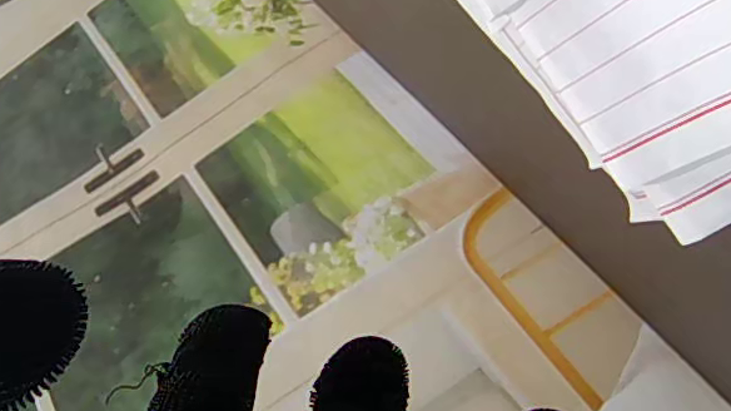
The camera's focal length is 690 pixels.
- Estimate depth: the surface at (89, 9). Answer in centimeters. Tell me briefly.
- About 82.3 cm.
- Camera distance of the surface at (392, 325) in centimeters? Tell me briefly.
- It's 55.1 cm away.
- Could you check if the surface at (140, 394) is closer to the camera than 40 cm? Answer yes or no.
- no
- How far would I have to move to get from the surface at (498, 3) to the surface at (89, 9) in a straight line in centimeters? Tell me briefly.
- I get 68.6 cm.
